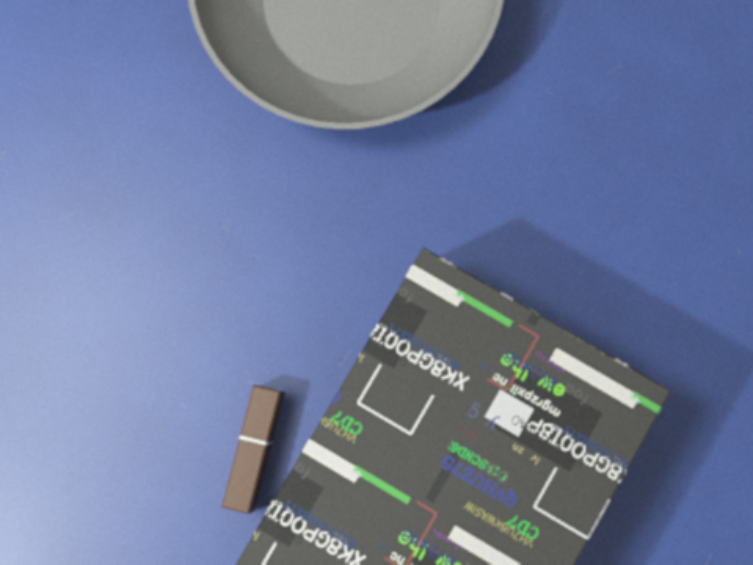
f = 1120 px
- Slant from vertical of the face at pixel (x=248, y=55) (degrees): 47
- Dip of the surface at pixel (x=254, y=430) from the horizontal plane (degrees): 0
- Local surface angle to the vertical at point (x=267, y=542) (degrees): 90
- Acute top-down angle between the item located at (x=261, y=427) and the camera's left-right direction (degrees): 76
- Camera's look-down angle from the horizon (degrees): 83
